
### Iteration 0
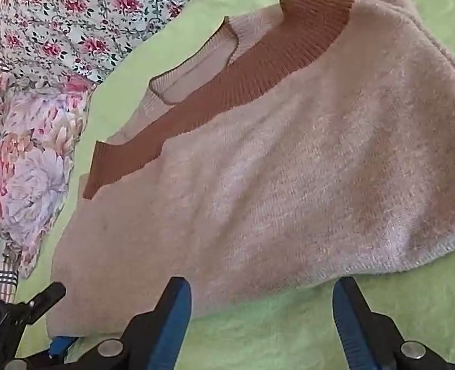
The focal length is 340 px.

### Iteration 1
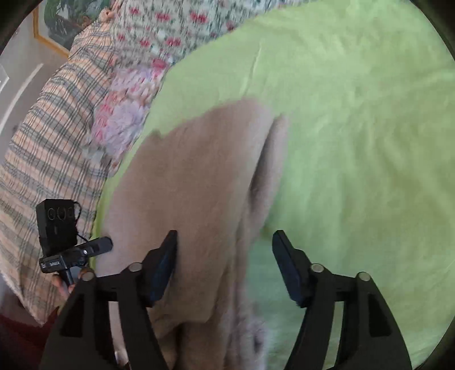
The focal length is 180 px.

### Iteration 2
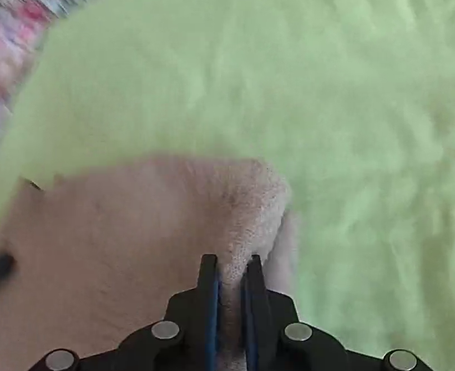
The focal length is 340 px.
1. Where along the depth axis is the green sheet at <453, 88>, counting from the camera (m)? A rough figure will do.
0.15
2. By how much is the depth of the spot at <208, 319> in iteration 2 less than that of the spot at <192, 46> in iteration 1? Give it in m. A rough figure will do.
0.29
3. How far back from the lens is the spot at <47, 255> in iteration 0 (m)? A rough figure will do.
0.54
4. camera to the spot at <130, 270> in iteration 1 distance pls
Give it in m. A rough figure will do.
0.07
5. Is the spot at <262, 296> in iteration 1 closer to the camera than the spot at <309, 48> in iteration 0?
Yes.
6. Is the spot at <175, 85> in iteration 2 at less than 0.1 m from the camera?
No.
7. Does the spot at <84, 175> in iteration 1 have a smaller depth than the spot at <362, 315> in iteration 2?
No.
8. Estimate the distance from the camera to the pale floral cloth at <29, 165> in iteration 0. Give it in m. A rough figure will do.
0.63
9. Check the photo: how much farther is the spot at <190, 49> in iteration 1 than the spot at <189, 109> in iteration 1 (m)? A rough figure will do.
0.08
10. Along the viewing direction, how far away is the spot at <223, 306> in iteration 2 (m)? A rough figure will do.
0.10
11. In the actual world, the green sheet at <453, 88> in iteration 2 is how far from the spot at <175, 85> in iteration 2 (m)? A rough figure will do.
0.19
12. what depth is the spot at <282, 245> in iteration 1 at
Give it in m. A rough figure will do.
0.09
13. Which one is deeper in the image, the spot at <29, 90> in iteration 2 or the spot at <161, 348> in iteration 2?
spot at <29, 90> in iteration 2
